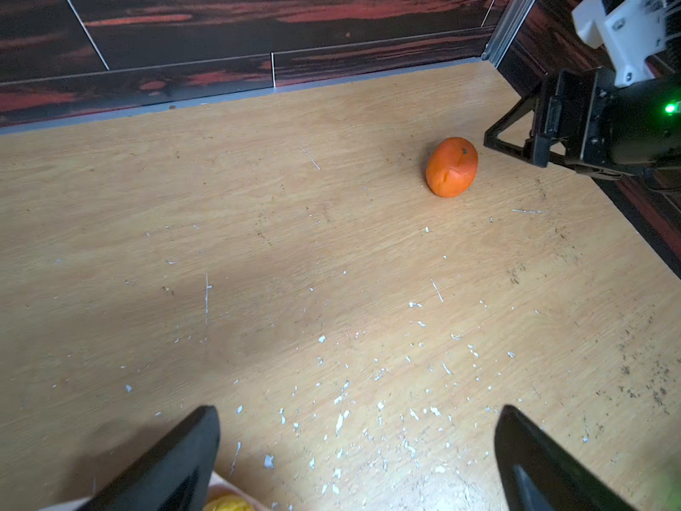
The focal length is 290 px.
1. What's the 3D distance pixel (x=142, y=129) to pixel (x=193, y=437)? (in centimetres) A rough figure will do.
Roughly 45cm.
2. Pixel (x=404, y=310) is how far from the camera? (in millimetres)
Roughly 351mm.
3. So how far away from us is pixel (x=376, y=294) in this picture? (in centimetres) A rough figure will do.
Roughly 35cm.
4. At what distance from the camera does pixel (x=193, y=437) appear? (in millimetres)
Roughly 86mm.
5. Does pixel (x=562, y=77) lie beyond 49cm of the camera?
No.
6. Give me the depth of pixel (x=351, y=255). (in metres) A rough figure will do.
Roughly 0.37m.
